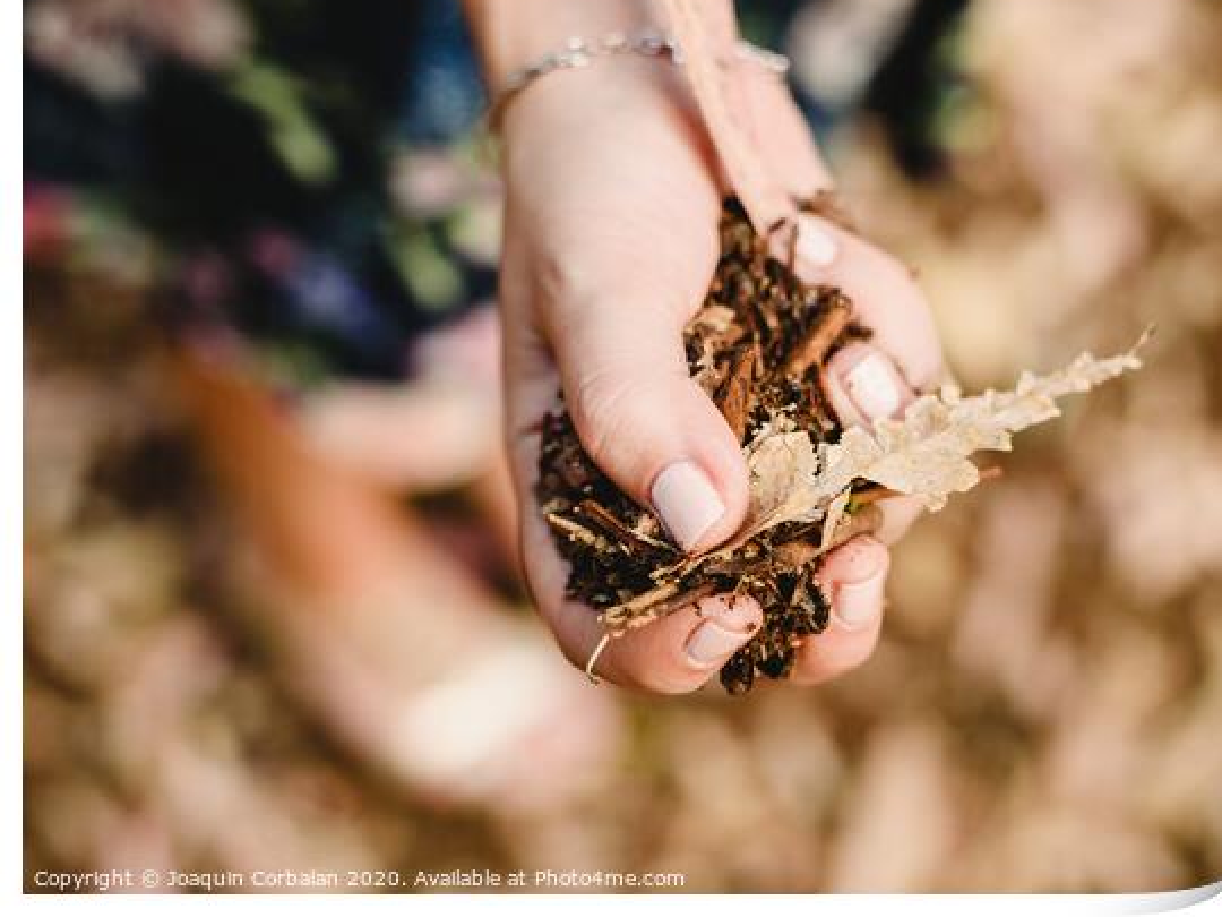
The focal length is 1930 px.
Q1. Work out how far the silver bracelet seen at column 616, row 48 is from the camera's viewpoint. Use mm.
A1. 499 mm.

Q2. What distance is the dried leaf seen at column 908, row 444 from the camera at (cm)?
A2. 40.2 cm.

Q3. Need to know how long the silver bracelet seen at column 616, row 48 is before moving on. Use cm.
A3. 7.4 cm.

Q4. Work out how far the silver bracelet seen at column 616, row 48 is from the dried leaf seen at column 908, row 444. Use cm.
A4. 15.5 cm.

